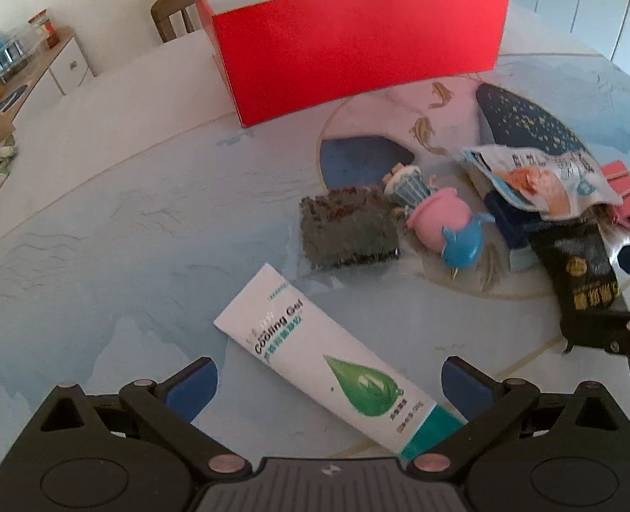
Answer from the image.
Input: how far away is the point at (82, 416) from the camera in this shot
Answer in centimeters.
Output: The distance from the camera to the point at (82, 416) is 6.5 cm.
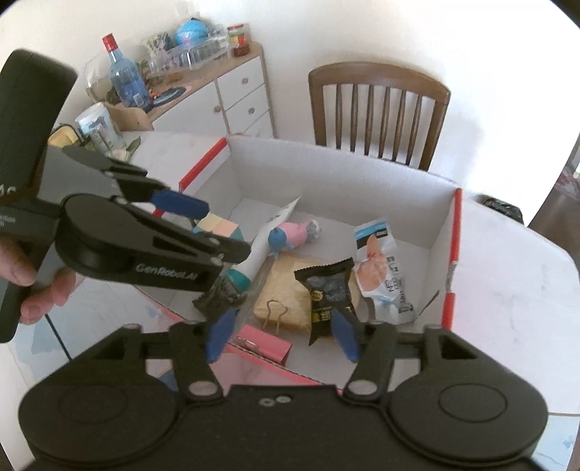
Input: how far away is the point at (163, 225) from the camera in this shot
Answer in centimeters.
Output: The distance from the camera to the point at (163, 225) is 13.0 cm.
